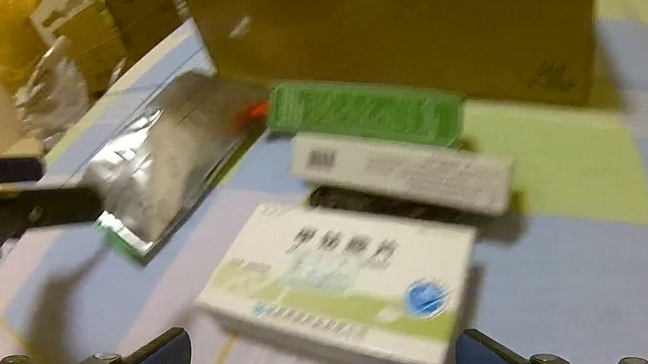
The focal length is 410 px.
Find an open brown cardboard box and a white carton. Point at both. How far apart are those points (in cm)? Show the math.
Open brown cardboard box: pixel (411, 18), depth ≈ 26.0 cm
White carton: pixel (401, 169), depth ≈ 20.7 cm
Difference across the image ≈ 12.4 cm
Depth difference = 26.0 − 20.7 = 5.3 cm
Total distance = √(difference across the image² + depth difference²) = √(12.4² + 5.3²) = 13.5 cm
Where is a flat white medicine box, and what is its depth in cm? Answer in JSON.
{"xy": [340, 287], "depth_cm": 17.5}
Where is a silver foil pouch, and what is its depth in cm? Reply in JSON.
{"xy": [165, 161], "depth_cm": 26.0}
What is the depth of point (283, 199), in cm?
26.2
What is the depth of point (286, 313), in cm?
17.4
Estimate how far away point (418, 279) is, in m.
0.166
